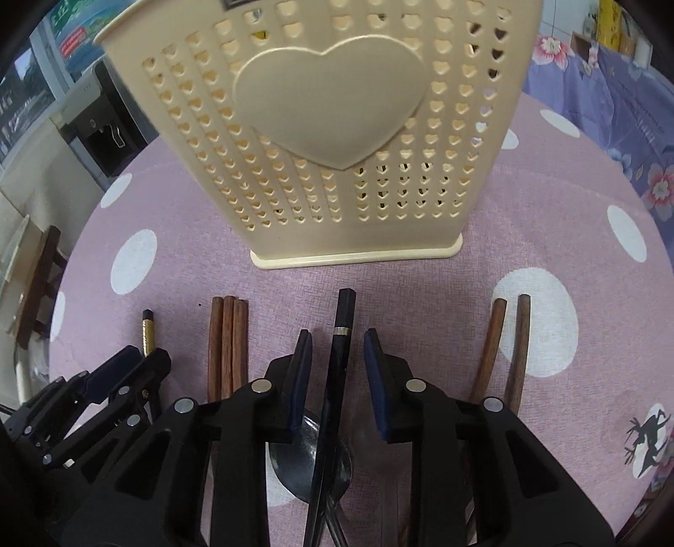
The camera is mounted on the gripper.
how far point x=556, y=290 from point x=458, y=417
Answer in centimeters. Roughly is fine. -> 13 cm.
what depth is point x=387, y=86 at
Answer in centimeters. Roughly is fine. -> 6 cm.
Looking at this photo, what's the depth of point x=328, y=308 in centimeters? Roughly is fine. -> 14 cm.
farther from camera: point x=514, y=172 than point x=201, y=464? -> Yes.
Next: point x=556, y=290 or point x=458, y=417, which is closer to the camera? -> Point x=458, y=417.
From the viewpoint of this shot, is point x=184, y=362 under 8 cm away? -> No.
